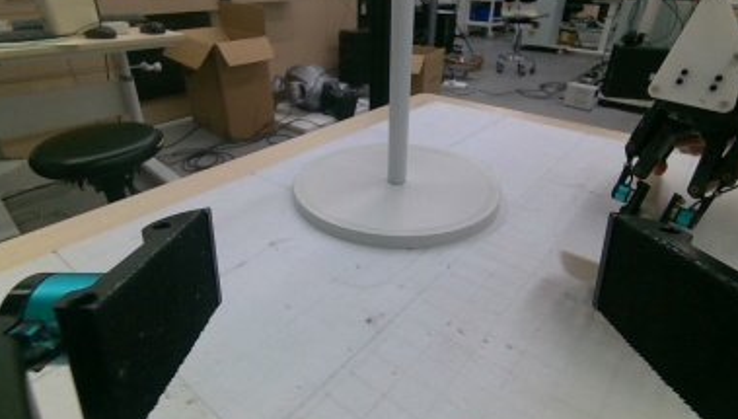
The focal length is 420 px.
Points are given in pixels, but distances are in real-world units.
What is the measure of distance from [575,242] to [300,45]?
9.701ft

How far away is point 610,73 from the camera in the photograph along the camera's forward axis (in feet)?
9.016

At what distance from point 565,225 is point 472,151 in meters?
0.185

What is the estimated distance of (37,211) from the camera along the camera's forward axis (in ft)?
5.392

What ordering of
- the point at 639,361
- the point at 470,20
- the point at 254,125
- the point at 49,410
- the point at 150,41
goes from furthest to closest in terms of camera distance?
the point at 470,20, the point at 254,125, the point at 150,41, the point at 639,361, the point at 49,410

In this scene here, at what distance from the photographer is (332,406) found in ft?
0.745

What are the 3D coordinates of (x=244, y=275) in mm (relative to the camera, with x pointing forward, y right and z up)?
(321, -95, -50)

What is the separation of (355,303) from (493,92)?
3127mm

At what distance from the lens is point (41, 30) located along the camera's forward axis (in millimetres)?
1425

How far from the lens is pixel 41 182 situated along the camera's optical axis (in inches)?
72.40

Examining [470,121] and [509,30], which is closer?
[470,121]

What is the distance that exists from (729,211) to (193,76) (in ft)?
7.984

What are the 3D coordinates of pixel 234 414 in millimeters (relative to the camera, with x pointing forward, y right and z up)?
(222, -71, -108)

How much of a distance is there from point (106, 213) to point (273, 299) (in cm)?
21.8

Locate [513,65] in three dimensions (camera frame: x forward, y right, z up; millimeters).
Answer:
(3831, 1307, 1309)

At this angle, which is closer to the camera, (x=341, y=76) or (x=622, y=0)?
(x=341, y=76)

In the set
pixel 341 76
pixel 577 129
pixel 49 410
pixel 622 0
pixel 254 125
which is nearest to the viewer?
pixel 49 410

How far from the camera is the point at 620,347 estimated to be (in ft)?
0.870

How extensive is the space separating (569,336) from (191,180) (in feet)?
1.295

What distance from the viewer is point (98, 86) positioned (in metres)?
1.785

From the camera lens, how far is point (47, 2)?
133.5cm

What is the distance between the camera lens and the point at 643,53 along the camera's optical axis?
2.634 meters

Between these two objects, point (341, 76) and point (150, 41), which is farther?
point (341, 76)
